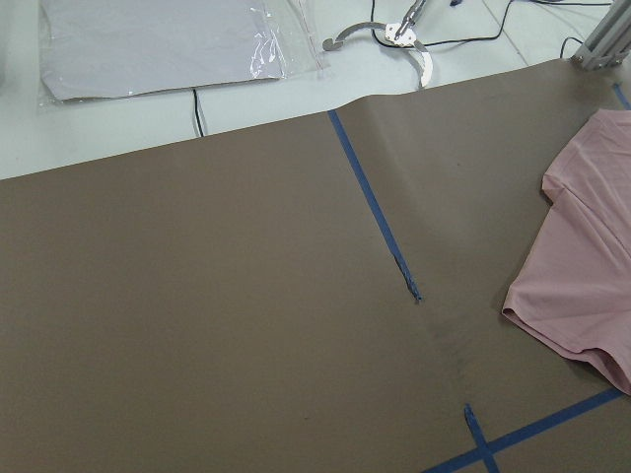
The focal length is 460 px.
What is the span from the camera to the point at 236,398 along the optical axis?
1.344 ft

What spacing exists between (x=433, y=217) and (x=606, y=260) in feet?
0.65

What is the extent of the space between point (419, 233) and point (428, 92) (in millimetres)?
204

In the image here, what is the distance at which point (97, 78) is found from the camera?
2.185 feet

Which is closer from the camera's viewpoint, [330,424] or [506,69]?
[330,424]

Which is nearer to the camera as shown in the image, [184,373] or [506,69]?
[184,373]

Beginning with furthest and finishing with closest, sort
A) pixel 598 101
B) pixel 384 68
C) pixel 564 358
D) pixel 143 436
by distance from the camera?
pixel 384 68 → pixel 598 101 → pixel 564 358 → pixel 143 436

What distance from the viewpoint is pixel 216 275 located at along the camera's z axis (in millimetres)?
456

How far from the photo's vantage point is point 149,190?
487 millimetres

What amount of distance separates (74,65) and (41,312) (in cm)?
42.0

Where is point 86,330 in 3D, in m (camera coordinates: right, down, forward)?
(-0.211, 0.084, 0.421)

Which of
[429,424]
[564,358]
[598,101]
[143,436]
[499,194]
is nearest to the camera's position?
[143,436]

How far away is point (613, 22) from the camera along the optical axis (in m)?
0.57

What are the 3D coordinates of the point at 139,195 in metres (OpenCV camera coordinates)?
(-0.186, -0.046, 0.483)

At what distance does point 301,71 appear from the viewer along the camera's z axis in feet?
2.35

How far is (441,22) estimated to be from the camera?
2.629ft

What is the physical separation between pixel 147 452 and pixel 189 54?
1.854 feet

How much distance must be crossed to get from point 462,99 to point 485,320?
0.955 feet

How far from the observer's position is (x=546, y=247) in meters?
0.51

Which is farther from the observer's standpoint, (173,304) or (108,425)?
(173,304)

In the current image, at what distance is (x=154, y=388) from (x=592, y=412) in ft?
1.35

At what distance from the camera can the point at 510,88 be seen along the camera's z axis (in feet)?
1.99

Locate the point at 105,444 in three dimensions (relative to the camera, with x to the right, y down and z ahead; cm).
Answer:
(-17.7, 17.3, 38.4)
